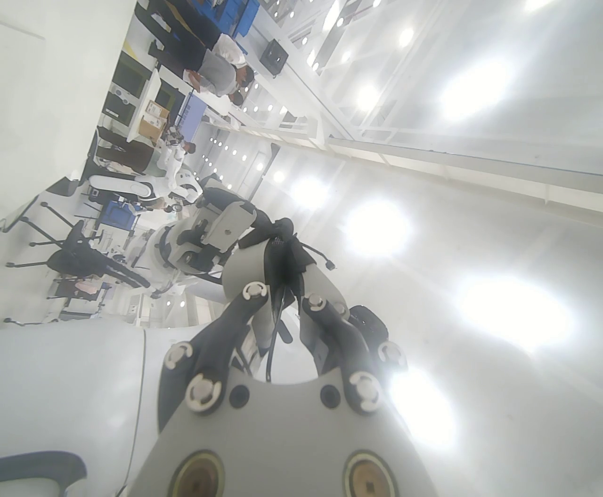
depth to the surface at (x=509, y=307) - 331.4 centimetres
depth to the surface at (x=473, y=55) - 363.8 centimetres
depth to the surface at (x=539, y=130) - 313.8 centimetres
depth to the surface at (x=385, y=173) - 453.1 centimetres
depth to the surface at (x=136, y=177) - 232.3 centimetres
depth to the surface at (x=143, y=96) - 162.8 centimetres
